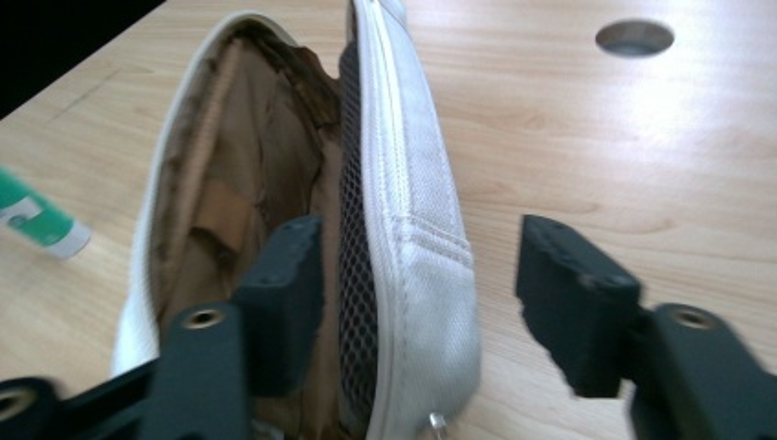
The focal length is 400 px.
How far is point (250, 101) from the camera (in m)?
0.19
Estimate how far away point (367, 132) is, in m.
0.12
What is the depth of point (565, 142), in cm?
24.0
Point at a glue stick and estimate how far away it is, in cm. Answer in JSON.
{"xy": [35, 220], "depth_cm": 24.1}
